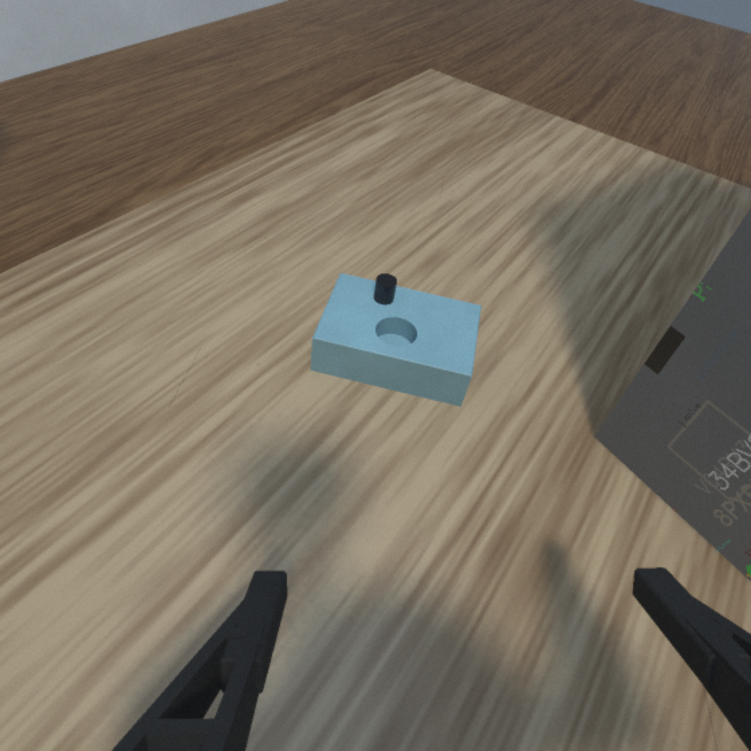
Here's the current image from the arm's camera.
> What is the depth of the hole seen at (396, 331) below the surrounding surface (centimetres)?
1.0 centimetres
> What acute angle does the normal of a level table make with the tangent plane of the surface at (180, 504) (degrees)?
90°
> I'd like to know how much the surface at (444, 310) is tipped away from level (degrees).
0°
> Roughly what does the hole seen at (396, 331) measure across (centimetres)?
1.8 centimetres
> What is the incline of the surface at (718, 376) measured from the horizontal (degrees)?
90°
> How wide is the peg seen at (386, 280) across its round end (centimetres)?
0.9 centimetres
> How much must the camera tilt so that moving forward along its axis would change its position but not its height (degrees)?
47°
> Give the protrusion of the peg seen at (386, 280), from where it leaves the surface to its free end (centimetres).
1.0 centimetres
